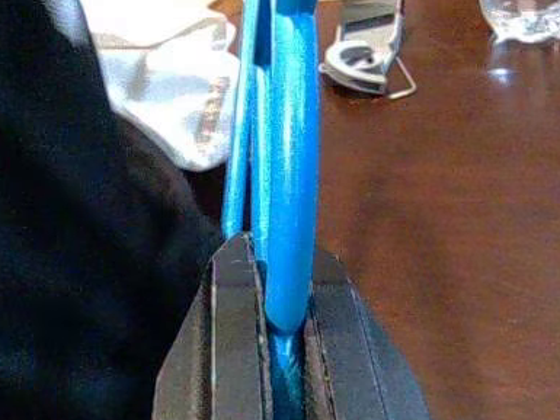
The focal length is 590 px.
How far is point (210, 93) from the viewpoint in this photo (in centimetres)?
24.6

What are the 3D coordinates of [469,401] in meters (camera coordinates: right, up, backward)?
(0.067, -0.068, -0.222)

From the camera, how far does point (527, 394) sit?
8.61 inches

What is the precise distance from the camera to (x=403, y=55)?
438mm

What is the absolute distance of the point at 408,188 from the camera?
1.053 ft

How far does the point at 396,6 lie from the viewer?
1.492 ft

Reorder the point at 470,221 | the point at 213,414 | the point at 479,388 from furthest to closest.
the point at 470,221, the point at 479,388, the point at 213,414

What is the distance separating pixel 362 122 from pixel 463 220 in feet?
0.379

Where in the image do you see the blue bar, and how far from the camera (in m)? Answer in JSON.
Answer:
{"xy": [290, 122], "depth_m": 0.071}

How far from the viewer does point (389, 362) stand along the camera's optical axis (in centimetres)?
7.5

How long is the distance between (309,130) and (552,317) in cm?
20.2

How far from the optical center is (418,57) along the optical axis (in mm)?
431

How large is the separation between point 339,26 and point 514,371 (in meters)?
0.318

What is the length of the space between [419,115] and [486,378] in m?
0.189

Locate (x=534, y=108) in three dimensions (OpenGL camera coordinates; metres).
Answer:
(0.145, 0.059, -0.349)

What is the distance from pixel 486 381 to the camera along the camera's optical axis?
0.741 ft

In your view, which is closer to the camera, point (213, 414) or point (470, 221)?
point (213, 414)

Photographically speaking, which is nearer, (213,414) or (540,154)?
(213,414)
